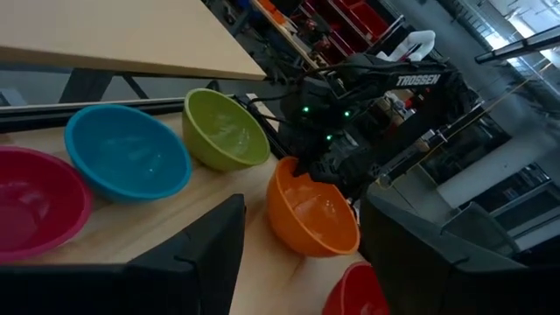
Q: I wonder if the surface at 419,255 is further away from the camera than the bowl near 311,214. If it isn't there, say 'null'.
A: No.
